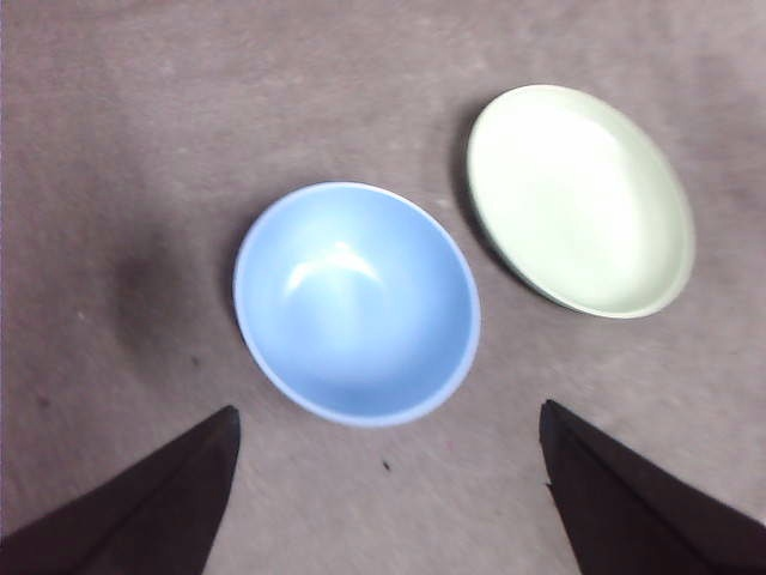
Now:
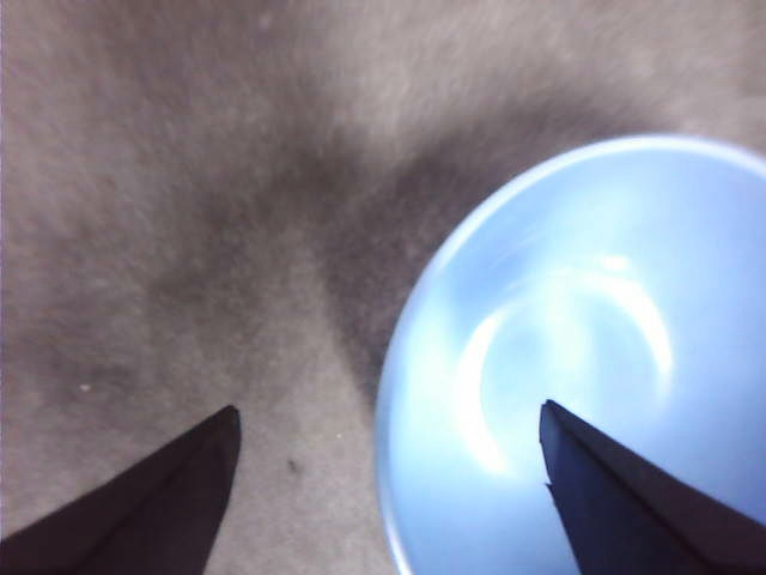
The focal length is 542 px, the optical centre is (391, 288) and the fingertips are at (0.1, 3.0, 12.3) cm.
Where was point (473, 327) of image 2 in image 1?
[282, 281]
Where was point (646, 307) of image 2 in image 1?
[369, 272]
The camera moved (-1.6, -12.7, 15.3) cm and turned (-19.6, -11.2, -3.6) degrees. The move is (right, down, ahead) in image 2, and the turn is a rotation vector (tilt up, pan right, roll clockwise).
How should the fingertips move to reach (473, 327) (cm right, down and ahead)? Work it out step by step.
In image 1: (282, 281)
Lens distortion: small
With the camera's turn undone = (282, 281) rotated by (19.6, 11.2, 3.6) degrees = (393, 85)
Disparity in y = 85 - 327 = -242 px
Pixels from centre = 85 - 288 = -203 px
Depth = (focal length * move down - pixels from centre * move ahead) / disparity = (542 * (-12.7) - (-203) * 15.3) / (-242) = (-6883.4 - (-3105.9)) / (-242) = -3777.5 / (-242) = 15.6 cm
Right of the camera = (x - centre x) * depth / focal length = (473 - 391) * 15.6 / 542 = 2.4 cm
Down from the camera = (y - centre y) * depth / focal length = (327 - 288) * 15.6 / 542 = 1.1 cm
From the fingertips = (right, down, depth) - fingertips = (2.4, 1.1, 15.6) - (0.1, 3.0, 12.3) = (2.3, -1.9, 3.3) cm
Between the fingers? no
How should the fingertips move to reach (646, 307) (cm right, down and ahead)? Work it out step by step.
In image 1: (369, 272)
Lens distortion: small
With the camera's turn undone = (369, 272) rotated by (19.6, 11.2, 3.6) degrees = (486, 77)
Disparity in y = 77 - 307 = -230 px
Pixels from centre = 77 - 288 = -211 px
Depth = (focal length * move down - pixels from centre * move ahead) / disparity = (542 * (-12.7) - (-211) * 15.3) / (-230) = (-6883.4 - (-3228.3)) / (-230) = -3655.1 / (-230) = 15.9 cm
Right of the camera = (x - centre x) * depth / focal length = (646 - 391) * 15.9 / 542 = 7.5 cm
Down from the camera = (y - centre y) * depth / focal length = (307 - 288) * 15.9 / 542 = 0.6 cm
From the fingertips = (right, down, depth) - fingertips = (7.5, 0.6, 15.9) - (0.1, 3.0, 12.3) = (7.4, -2.4, 3.6) cm
Between the fingers? no
